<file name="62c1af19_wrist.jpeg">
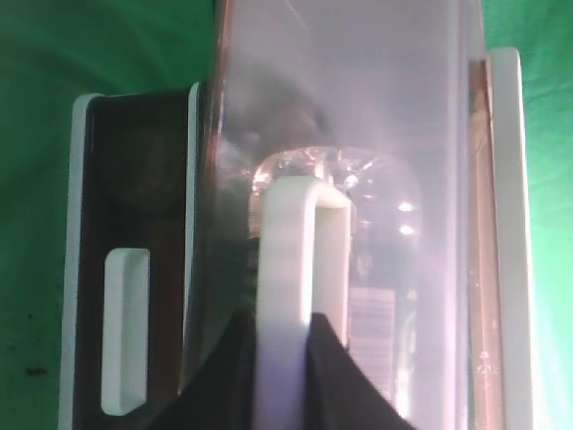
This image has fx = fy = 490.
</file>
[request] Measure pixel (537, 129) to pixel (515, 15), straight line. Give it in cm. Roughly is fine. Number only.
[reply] 12
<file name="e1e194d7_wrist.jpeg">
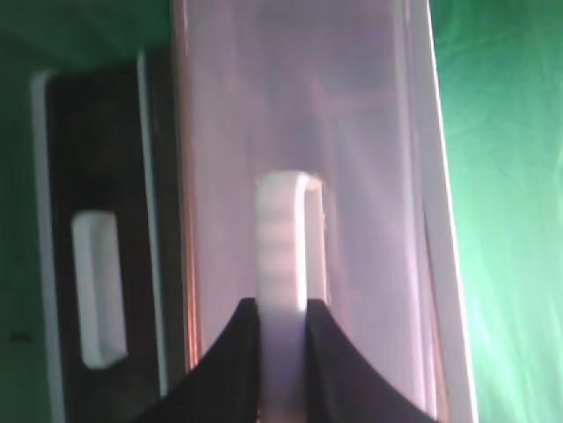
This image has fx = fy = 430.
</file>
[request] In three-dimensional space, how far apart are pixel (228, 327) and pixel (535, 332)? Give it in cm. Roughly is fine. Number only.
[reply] 44
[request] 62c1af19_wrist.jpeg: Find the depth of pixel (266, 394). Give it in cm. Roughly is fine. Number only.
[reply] 10
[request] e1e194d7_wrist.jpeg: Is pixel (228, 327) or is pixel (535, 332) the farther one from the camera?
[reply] pixel (535, 332)
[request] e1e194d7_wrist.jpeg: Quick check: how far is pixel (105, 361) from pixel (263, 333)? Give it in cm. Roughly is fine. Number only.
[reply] 21
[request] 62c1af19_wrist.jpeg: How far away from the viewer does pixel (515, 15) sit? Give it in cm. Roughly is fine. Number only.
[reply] 49
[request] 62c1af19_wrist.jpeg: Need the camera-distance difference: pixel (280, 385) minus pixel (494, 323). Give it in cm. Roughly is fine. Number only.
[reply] -16
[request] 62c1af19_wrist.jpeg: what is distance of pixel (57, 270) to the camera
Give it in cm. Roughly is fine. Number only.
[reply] 32
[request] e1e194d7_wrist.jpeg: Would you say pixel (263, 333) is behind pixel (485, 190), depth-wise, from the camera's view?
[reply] No
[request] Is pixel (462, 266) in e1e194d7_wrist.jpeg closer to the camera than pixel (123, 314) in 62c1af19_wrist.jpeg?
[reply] No
